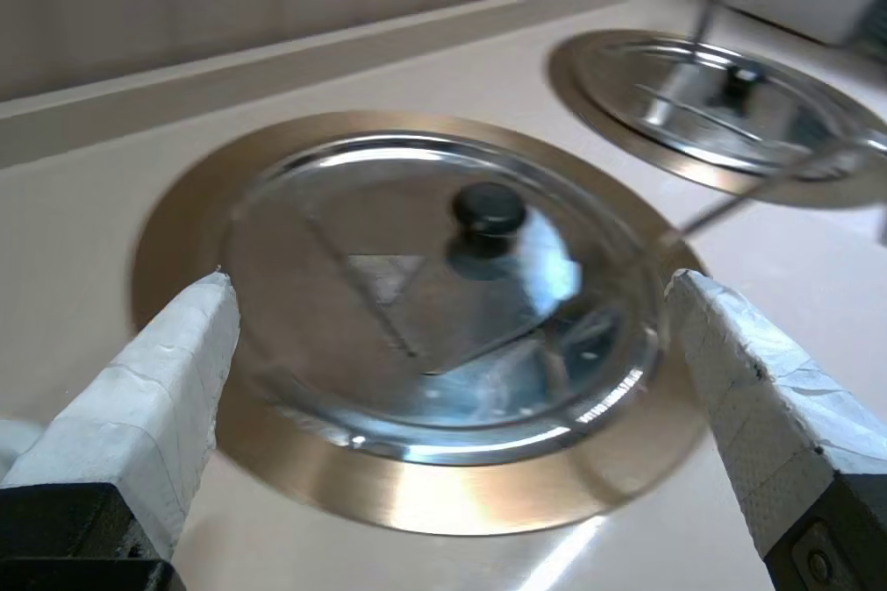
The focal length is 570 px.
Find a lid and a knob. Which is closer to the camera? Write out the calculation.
Lid: at (437, 347), depth ≈ 26.4 cm
Knob: at (488, 204), depth ≈ 30.1 cm
Compare the depths: 26.4 < 30.1
Closer to the camera: lid
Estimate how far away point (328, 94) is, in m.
0.420
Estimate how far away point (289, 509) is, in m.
0.209
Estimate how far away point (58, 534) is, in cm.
6.7
